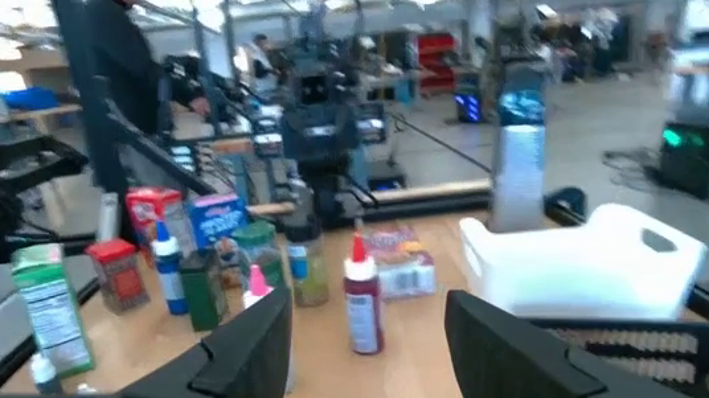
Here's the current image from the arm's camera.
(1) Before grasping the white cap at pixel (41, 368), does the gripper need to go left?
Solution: yes
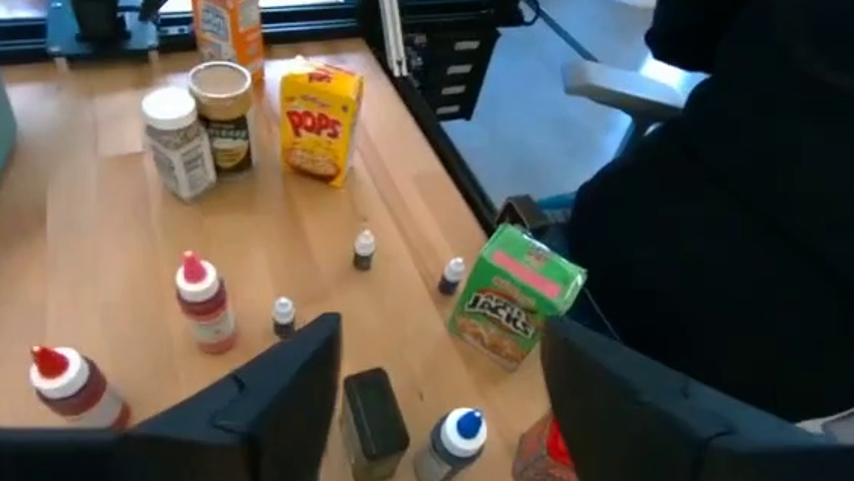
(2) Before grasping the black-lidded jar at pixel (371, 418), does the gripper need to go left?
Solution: yes
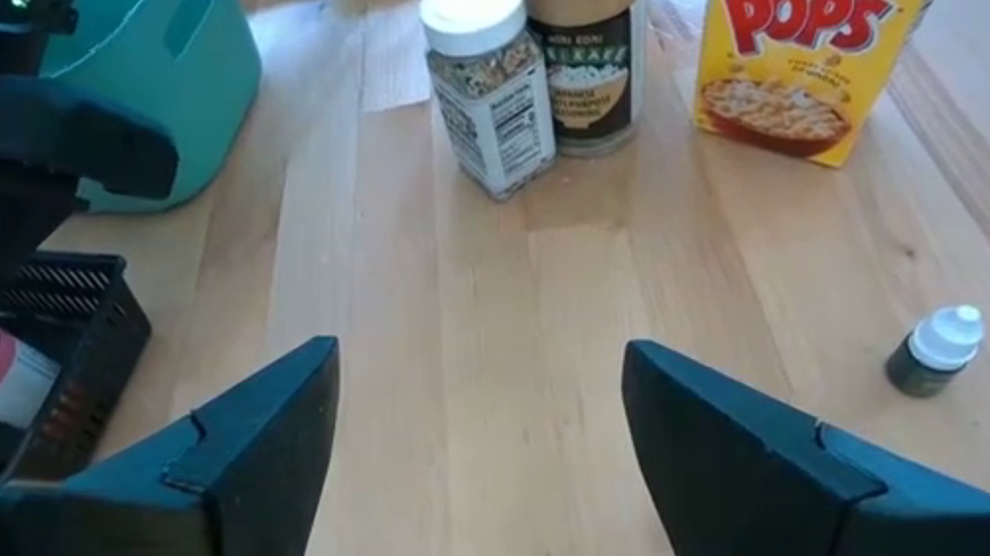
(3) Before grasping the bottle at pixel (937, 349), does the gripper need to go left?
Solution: no
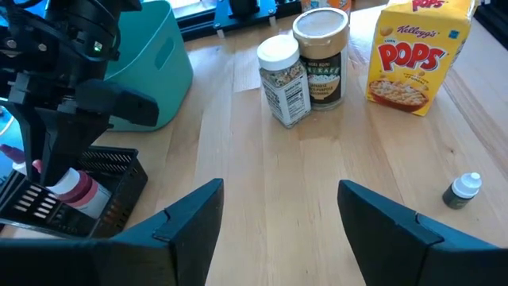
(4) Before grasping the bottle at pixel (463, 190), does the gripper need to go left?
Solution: no
